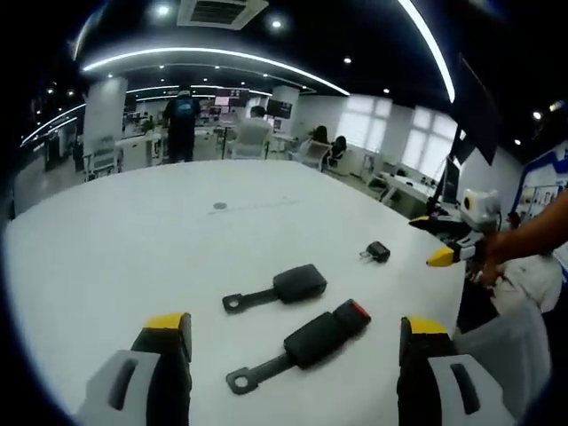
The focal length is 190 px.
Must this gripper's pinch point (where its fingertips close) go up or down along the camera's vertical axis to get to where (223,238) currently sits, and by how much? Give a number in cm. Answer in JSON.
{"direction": "up", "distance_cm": 4.0}

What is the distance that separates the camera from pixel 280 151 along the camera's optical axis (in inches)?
156.08

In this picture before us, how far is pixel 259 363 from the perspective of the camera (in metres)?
0.179

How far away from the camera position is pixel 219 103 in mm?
2932

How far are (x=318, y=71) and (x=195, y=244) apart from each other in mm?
5763

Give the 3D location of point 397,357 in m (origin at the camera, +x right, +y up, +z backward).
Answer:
(0.156, -0.190, -0.201)

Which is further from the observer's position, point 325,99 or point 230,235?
point 325,99

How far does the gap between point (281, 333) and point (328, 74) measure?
234.53 inches

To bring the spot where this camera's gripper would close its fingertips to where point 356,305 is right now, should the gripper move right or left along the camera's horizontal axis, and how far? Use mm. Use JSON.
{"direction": "right", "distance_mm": 91}

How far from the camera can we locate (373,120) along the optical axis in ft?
14.052

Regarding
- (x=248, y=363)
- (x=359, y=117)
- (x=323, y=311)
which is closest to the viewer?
(x=248, y=363)

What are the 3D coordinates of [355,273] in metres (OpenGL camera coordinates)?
(0.129, -0.090, -0.363)

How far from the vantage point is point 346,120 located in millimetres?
4835

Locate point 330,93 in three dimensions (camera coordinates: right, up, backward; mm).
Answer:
(1274, 4520, -4999)

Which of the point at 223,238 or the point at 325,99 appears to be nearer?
the point at 223,238

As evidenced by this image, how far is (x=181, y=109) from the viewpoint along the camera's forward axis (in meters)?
1.879

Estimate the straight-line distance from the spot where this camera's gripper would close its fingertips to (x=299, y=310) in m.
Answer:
0.161

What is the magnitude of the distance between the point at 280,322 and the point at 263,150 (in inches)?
115.82

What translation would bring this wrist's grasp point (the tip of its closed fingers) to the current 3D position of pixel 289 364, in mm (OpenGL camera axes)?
(-6, -103, -69)

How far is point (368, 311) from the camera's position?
0.279m

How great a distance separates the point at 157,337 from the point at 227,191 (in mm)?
586

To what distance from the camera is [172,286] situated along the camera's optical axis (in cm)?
24.1

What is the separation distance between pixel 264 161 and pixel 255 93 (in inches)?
242.68

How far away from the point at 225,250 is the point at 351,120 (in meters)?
5.797

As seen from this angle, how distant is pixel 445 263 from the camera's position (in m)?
0.250

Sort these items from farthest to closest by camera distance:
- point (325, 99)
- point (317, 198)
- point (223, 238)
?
point (325, 99)
point (317, 198)
point (223, 238)

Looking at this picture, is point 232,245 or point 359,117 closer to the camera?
point 232,245
